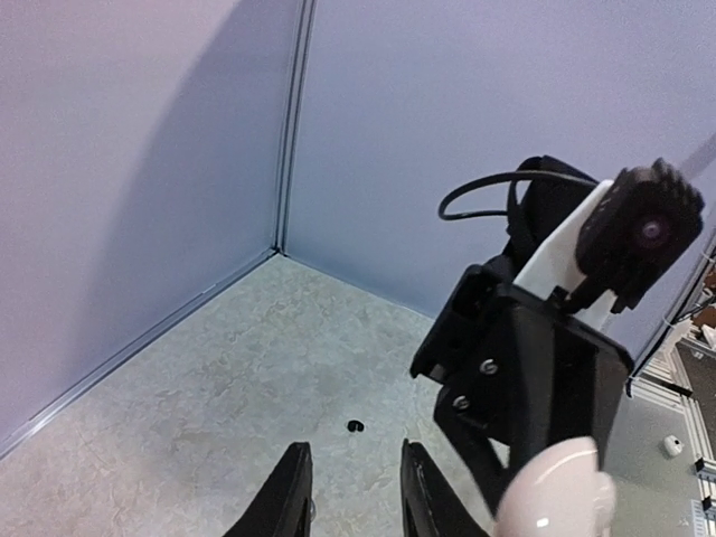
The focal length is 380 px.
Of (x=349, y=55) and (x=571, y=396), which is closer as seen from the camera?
(x=571, y=396)

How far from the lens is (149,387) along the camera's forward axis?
0.580m

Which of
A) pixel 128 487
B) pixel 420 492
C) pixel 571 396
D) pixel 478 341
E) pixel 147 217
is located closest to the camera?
pixel 420 492

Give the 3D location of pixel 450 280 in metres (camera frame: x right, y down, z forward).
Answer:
(0.232, 0.041, 0.908)

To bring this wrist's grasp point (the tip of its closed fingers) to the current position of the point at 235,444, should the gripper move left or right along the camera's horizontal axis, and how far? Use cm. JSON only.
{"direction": "left", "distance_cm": 18.7}

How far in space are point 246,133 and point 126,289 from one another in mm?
413

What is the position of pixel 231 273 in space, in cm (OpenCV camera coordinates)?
(-30.7, 2.5, 91.3)

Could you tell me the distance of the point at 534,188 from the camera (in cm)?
21.6

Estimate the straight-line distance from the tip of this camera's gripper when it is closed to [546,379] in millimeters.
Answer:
71

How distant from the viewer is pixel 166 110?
1.831 feet

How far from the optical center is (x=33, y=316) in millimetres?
435

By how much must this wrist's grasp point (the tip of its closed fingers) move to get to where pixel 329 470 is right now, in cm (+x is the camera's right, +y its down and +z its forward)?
(-3.9, 26.5, 43.3)

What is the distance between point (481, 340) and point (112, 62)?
58.5 centimetres

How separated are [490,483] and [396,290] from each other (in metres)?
0.882

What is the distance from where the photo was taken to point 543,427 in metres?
0.102

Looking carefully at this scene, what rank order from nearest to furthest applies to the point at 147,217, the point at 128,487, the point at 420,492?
the point at 420,492, the point at 128,487, the point at 147,217

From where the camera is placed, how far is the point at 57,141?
39.6 centimetres

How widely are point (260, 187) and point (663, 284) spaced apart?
989 millimetres

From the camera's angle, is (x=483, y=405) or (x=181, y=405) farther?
(x=181, y=405)

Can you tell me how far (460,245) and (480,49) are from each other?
0.438 metres

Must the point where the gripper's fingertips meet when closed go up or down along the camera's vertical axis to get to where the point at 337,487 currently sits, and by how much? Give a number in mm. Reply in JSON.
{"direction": "down", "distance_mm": 281}

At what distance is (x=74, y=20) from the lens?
33.5 cm

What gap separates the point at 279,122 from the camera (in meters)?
0.875

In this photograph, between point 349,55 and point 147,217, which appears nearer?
point 147,217

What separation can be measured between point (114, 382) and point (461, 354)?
649 mm

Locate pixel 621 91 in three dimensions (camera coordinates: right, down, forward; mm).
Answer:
(518, -335, 564)

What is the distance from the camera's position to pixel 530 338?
0.129 metres
